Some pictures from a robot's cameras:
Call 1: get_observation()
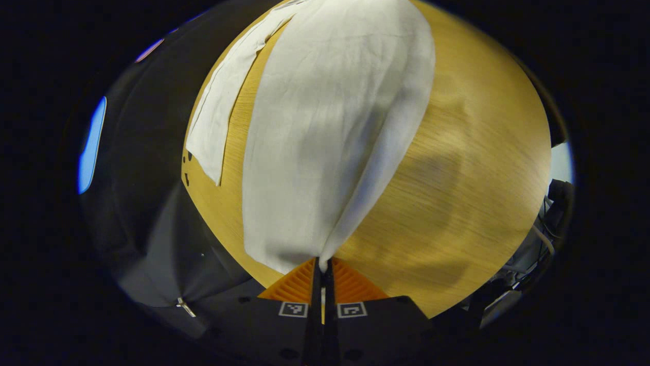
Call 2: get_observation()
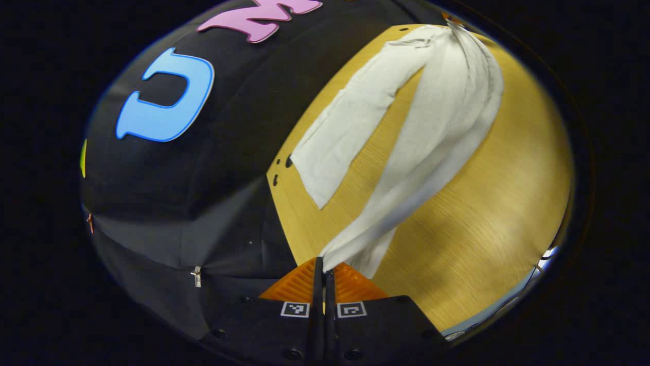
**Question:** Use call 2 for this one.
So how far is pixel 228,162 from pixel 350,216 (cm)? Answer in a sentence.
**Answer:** Measured point to point, pixel 228,162 and pixel 350,216 are 45.7 centimetres apart.

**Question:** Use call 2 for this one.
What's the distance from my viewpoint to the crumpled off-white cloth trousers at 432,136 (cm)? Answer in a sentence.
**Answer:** Relative to the camera, the crumpled off-white cloth trousers at 432,136 sit at a depth of 20.0 centimetres.

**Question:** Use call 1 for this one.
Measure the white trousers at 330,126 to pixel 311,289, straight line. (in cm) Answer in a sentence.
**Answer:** Measured in 3D, the distance from the white trousers at 330,126 to pixel 311,289 is 13.6 centimetres.

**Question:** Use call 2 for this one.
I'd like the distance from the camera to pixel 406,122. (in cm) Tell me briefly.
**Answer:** The distance from the camera to pixel 406,122 is 24.6 centimetres.

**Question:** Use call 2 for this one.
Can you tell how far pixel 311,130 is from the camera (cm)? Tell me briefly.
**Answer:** Measured from the camera, pixel 311,130 is 45.9 centimetres away.

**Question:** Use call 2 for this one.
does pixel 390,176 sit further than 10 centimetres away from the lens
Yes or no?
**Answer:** yes

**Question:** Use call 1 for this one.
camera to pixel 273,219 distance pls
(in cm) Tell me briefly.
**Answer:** The distance from the camera to pixel 273,219 is 17.3 centimetres.

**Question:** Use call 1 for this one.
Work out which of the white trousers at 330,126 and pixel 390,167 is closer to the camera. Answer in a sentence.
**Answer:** Checking the white trousers at 330,126 against pixel 390,167, the one with less depth is pixel 390,167.

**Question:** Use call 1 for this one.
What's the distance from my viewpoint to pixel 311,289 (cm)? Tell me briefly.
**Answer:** Pixel 311,289 lies at roughly 8.5 centimetres from the camera.

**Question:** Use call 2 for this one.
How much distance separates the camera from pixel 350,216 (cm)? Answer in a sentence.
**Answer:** Seen from the camera, pixel 350,216 lies at a depth of 28.3 centimetres.

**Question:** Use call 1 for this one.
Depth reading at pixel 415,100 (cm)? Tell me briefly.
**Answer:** In camera coordinates, pixel 415,100 has a depth of 8.4 centimetres.

